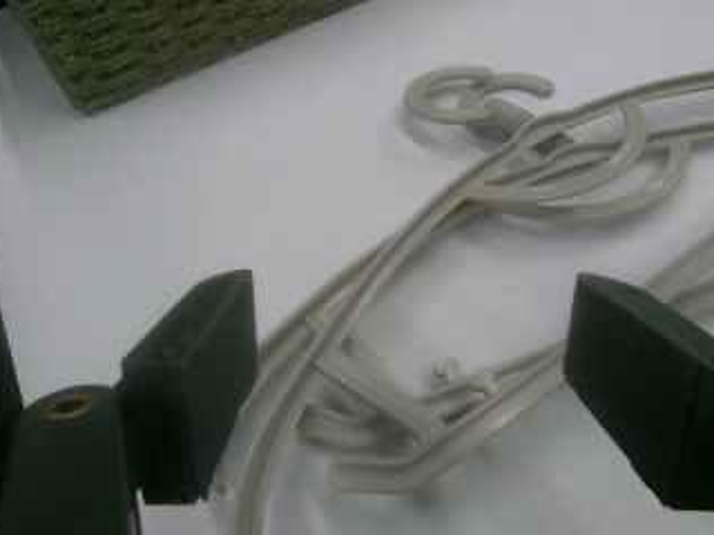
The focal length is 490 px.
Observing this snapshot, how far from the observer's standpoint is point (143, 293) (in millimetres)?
232

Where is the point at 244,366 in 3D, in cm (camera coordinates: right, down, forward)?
(-2.2, 2.0, 9.7)

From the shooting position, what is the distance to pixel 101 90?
0.31 m

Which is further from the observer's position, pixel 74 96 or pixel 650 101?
pixel 74 96

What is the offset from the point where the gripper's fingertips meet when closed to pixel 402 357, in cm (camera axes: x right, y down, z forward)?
(0.8, 3.1, 8.9)

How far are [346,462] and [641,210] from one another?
187 mm

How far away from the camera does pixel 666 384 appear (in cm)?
7.2

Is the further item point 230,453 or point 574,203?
point 574,203

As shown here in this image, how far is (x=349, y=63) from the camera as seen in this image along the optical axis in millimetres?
332

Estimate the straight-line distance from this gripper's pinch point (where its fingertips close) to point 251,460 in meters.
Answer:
0.10

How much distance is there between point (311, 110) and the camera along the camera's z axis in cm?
30.4

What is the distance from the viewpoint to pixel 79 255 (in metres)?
0.25

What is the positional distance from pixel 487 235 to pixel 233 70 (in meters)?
0.22

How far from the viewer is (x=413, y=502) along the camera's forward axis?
0.552 ft

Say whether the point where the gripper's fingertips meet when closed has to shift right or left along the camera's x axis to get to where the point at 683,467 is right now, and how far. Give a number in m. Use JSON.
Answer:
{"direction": "right", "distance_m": 0.036}

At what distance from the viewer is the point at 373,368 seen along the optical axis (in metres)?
0.20

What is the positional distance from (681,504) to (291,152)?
0.821 feet

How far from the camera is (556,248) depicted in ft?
0.75

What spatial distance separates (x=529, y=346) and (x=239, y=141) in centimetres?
20.1

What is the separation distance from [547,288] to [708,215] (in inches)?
3.74

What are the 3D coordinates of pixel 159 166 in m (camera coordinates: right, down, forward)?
(-0.115, -0.059, 0.284)

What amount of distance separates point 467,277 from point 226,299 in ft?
0.50

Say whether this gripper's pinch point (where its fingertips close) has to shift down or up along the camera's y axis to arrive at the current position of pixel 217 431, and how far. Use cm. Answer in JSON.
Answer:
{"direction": "down", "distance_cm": 2.1}

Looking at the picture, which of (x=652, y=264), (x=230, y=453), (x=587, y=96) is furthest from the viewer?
(x=587, y=96)

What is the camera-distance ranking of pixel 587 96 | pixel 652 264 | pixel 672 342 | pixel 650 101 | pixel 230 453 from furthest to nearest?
pixel 587 96, pixel 650 101, pixel 652 264, pixel 230 453, pixel 672 342

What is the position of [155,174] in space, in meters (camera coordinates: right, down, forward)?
(-0.116, -0.053, 0.280)

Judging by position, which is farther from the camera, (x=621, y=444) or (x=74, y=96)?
(x=74, y=96)
